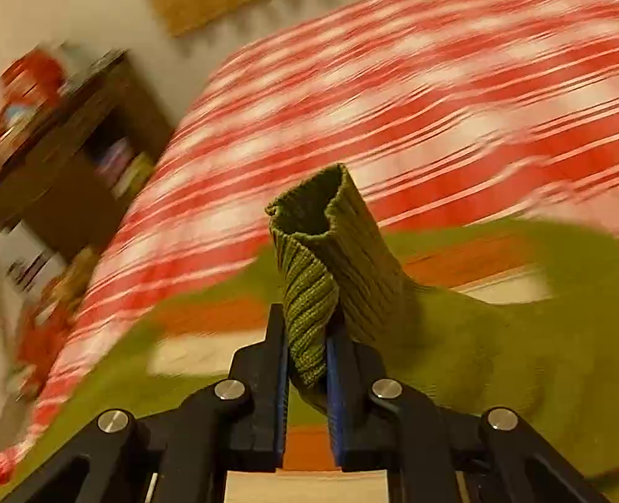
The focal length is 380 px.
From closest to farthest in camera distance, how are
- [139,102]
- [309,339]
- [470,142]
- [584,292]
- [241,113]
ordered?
[309,339], [584,292], [470,142], [241,113], [139,102]

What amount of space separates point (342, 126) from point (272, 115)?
0.183m

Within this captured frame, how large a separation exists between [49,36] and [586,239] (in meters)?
2.757

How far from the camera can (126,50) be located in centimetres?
183.0

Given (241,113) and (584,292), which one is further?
(241,113)

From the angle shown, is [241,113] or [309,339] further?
[241,113]

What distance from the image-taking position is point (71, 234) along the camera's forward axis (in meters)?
1.422

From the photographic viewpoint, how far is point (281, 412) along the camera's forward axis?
79 mm

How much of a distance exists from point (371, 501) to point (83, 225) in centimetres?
161.7

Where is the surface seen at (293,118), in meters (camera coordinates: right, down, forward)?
(-0.026, -0.220, 0.606)

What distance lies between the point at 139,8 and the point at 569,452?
239.2 centimetres

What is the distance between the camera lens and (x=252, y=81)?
85.7 cm

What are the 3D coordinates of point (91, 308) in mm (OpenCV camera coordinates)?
(-329, 93, 506)

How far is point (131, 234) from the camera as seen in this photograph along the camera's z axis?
583 mm

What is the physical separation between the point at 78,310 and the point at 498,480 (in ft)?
5.484

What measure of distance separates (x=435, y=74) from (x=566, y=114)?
0.751 feet

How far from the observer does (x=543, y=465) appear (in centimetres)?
5.4

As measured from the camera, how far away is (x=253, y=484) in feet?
0.794

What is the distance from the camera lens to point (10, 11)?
1.466 meters

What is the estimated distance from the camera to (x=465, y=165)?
36.5 centimetres

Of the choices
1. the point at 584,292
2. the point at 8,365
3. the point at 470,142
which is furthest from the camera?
the point at 8,365

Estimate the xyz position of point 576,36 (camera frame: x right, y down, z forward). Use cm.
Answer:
(43.5, -33.1, 42.2)

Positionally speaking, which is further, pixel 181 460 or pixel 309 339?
pixel 309 339
